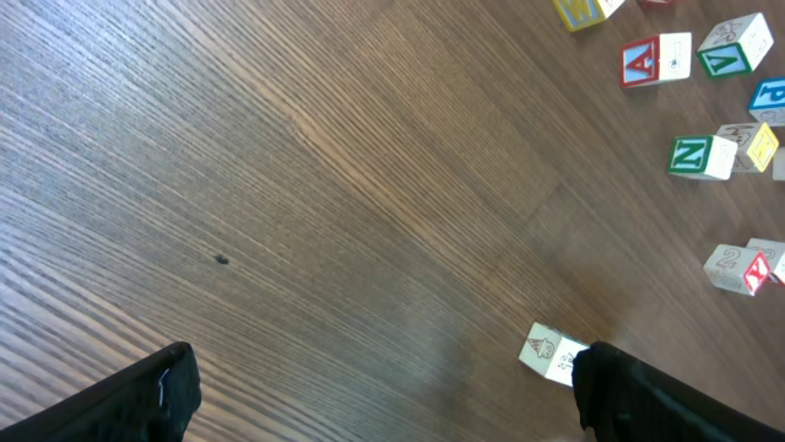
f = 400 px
Input: To tow the pale wooden cube located at <737, 269> toward the nearer side edge of the picture, do you pull it left?
Output: no
Input: If the gripper swept sideways toward the pale wooden cube located at <737, 269>, which of its sides, left or right, would the gripper reach first, as seen from the camera?
Output: left
